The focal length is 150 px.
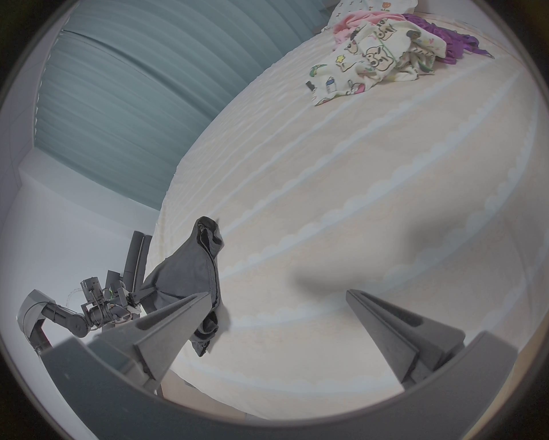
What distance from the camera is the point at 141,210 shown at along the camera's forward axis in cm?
177.6

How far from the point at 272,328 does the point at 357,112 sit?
0.30m

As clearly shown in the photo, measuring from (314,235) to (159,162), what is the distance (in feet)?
6.77

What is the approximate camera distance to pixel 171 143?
1326 millimetres

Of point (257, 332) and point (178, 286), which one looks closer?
point (257, 332)

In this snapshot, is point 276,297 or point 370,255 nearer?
point 370,255

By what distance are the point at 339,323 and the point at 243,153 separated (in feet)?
1.18

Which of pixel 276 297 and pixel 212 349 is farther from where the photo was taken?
pixel 212 349

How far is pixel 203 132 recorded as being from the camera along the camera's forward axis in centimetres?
101.8

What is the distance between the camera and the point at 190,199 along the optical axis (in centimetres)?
47.9

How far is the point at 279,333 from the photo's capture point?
0.13 meters

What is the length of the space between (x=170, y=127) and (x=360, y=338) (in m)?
1.89

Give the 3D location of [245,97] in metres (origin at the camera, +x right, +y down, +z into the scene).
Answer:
(-0.150, -0.643, 0.640)

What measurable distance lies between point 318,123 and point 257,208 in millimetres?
173

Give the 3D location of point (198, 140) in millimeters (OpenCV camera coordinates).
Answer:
(-598, -619, 1004)

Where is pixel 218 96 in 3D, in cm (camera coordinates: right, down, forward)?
(-51.6, -114.0, 107.5)

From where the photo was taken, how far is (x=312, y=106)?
242mm

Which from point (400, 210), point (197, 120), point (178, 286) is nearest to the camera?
point (400, 210)

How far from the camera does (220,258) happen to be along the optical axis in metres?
0.24

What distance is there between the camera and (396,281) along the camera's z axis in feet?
0.30

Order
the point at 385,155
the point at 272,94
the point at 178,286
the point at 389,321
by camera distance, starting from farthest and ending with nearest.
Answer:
the point at 272,94 → the point at 178,286 → the point at 385,155 → the point at 389,321

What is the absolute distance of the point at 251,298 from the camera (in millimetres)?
174

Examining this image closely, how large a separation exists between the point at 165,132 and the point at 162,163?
1.376 feet
